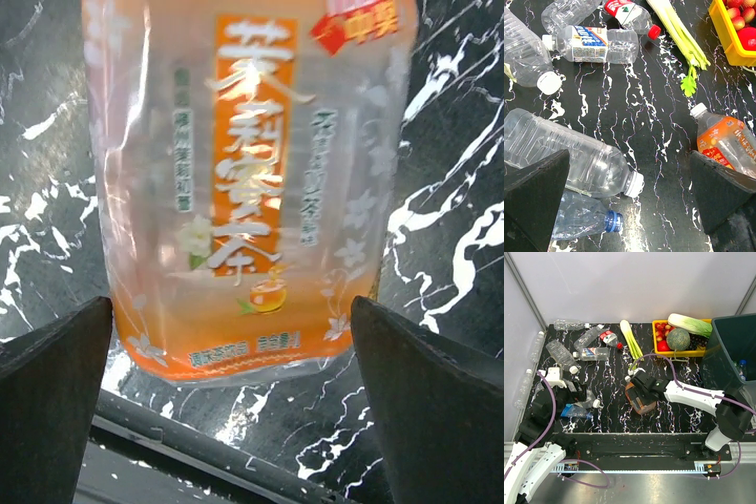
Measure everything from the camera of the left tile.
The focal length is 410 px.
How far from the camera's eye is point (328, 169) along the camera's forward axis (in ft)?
0.411

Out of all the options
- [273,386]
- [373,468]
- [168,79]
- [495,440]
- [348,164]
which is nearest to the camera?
[495,440]

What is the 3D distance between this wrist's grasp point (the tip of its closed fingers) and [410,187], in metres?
0.114

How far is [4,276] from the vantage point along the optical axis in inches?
8.47

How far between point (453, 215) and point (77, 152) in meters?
0.187

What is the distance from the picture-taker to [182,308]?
130 millimetres

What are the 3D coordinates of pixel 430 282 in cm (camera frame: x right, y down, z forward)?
(9.6, 1.7, 22.4)

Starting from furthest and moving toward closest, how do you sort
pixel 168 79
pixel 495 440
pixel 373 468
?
1. pixel 373 468
2. pixel 168 79
3. pixel 495 440

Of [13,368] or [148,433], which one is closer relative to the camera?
[13,368]

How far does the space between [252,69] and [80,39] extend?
4.28 inches

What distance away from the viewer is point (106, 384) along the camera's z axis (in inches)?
9.62

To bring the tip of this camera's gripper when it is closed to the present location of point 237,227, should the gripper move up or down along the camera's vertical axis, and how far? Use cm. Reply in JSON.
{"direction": "up", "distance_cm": 2.8}

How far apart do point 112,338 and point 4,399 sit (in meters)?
0.158

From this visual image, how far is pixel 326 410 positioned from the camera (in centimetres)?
25.7

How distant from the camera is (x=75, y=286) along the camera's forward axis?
21.9cm

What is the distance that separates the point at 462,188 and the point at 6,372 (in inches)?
8.07

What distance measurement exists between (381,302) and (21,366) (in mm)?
187

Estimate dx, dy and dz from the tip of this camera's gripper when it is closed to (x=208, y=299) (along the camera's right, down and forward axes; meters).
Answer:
(-0.007, -0.006, -0.018)

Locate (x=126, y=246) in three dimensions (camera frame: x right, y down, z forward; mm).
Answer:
(-38, -2, 123)

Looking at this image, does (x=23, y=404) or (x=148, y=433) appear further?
(x=148, y=433)

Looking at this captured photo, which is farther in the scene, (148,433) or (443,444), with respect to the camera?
(148,433)

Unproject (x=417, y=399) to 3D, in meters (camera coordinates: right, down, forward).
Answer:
(0.039, 0.035, 0.097)

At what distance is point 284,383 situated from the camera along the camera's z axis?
0.813 ft

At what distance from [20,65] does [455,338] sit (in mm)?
264

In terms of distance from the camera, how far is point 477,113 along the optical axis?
19.2cm

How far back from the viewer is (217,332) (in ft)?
0.447

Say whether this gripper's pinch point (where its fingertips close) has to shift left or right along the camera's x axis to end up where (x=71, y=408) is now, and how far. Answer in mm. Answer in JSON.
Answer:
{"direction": "left", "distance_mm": 42}
